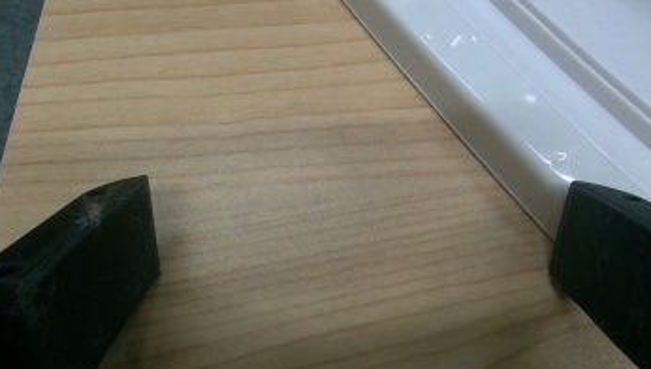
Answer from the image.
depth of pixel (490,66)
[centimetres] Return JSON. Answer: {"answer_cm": 11.4}
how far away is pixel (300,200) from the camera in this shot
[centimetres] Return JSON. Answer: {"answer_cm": 10.5}
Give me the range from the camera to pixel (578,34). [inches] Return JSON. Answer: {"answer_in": 4.9}
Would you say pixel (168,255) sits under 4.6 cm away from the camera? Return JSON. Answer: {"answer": false}
